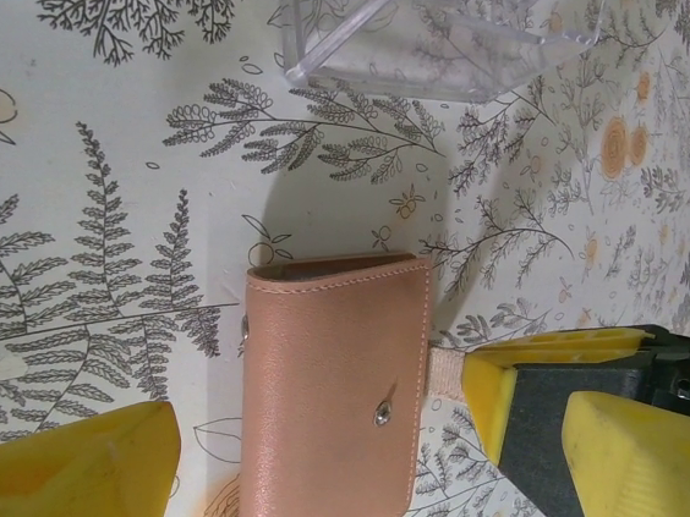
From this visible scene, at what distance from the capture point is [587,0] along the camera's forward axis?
245 millimetres

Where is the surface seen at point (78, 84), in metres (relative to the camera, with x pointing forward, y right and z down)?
(0.109, -0.061, -0.040)

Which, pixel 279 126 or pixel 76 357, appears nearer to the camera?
pixel 76 357

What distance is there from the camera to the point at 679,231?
41.3 cm

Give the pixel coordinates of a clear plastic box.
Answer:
[443,14]

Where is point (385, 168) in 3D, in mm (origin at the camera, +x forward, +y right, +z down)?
(174, 15, -33)

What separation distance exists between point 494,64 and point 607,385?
0.137 meters

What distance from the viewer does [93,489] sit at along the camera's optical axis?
7.0 centimetres

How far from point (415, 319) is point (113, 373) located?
9.4 centimetres

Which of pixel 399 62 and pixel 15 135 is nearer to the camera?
pixel 15 135

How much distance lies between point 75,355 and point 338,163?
0.094m

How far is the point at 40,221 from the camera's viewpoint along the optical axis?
0.360 feet

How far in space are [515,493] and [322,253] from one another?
22.0 centimetres

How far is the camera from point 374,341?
0.153 m

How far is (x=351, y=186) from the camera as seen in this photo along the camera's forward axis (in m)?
0.165

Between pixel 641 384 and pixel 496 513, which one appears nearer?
pixel 641 384

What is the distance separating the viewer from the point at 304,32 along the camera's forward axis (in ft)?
0.464

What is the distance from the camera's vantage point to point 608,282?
326 mm
